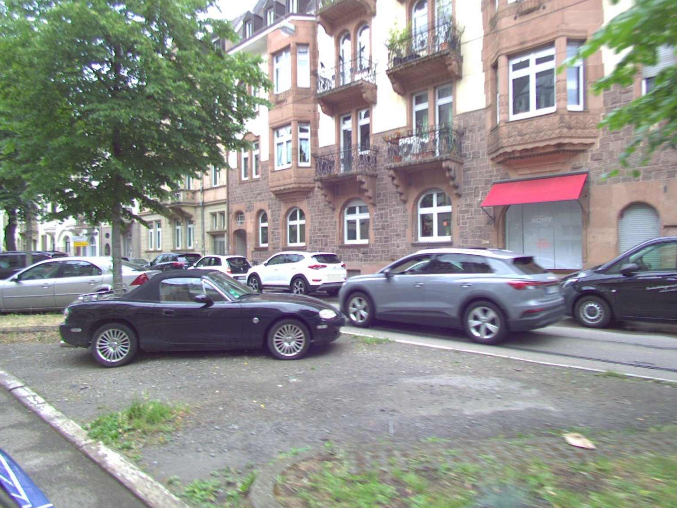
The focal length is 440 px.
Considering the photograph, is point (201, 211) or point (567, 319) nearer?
point (567, 319)

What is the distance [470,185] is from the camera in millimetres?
15465

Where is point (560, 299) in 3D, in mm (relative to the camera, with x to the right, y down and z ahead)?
(3374, 667, 6537)

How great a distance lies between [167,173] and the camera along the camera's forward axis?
8.57 meters

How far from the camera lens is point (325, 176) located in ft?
62.1

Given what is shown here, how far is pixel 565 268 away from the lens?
6.59 m

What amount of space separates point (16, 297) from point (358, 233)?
14.4 m

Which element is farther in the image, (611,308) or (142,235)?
(142,235)

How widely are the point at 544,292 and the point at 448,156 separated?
916cm

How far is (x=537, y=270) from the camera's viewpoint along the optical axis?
22.6ft

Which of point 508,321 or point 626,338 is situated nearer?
point 508,321

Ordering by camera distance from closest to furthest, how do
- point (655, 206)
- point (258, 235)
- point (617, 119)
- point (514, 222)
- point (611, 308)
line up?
point (617, 119) < point (611, 308) < point (655, 206) < point (514, 222) < point (258, 235)

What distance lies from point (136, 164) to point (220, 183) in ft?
59.8

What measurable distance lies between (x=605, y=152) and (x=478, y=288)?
8327 millimetres

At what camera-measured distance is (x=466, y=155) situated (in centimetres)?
1558

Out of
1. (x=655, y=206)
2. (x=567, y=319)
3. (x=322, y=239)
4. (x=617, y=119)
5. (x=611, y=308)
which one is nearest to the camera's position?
(x=617, y=119)

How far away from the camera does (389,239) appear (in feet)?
59.0

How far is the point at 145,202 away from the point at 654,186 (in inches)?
517

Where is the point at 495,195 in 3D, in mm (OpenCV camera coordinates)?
(5130, -1861, 14093)

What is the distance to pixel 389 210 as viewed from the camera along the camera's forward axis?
1793 cm

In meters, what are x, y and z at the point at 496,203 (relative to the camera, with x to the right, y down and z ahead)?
(5.00, -1.55, 13.64)

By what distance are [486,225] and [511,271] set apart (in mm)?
8338

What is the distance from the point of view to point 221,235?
2702cm
